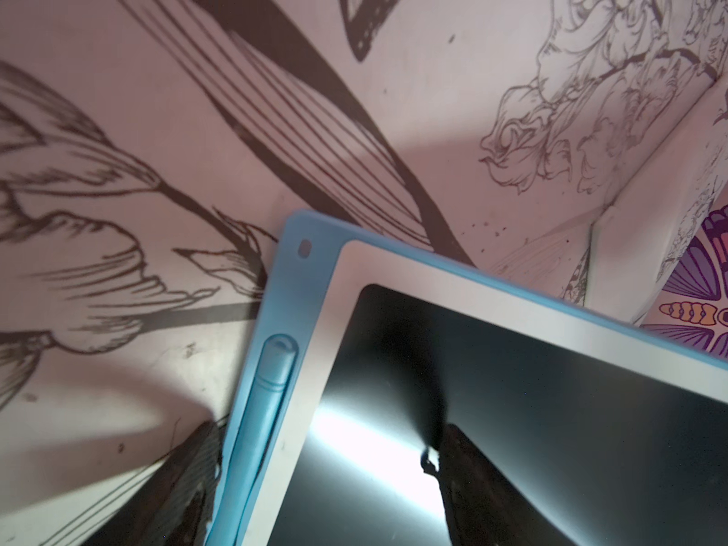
the light blue stylus at pixel 271,392 / the spot at pixel 519,193 distance (centimetres): 12.1
the light blue stylus at pixel 271,392 camera range (centimetres): 8.2
camera depth of the spot at pixel 236,109 (centimetres): 5.7
real distance the spot at pixel 29,396 to the spot at pixel 236,109 (centimetres): 6.8
which farther the spot at pixel 619,342 or the spot at pixel 49,468: spot at pixel 619,342
the spot at pixel 29,396 observed depth (centimetres): 5.4
